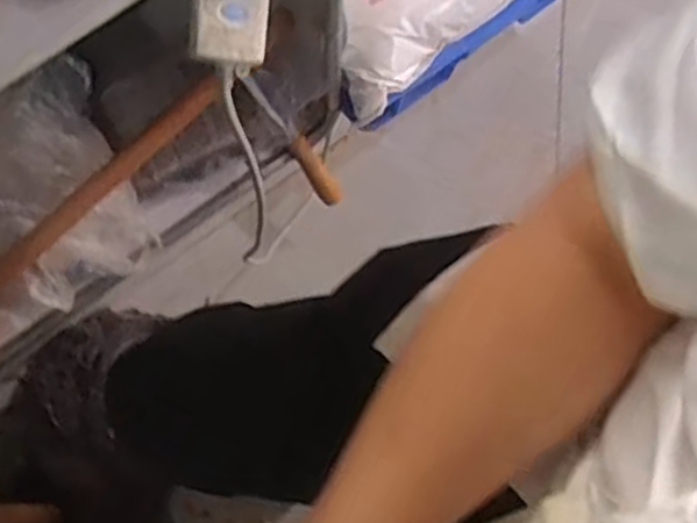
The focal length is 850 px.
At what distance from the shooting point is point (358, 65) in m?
0.995

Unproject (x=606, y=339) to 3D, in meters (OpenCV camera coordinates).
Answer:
(0.120, 0.036, 0.406)

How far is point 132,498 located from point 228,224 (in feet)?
1.242

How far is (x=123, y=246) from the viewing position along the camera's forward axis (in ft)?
3.425

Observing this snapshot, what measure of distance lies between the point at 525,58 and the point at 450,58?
0.295 metres

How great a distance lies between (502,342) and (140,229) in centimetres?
69.2

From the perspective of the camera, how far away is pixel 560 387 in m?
0.415

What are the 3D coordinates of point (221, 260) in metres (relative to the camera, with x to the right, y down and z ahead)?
(-0.179, -0.002, 1.178)

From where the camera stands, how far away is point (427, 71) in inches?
40.81

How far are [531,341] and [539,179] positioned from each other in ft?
3.440

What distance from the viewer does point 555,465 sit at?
0.421 m

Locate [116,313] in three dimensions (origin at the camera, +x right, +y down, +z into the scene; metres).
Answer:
(-0.325, 0.071, 1.170)

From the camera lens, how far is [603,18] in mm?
1352

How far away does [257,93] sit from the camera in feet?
3.203

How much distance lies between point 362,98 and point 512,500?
672mm

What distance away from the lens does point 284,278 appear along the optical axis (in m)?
1.170

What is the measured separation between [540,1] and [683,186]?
89.5 cm

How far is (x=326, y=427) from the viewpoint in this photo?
789 mm
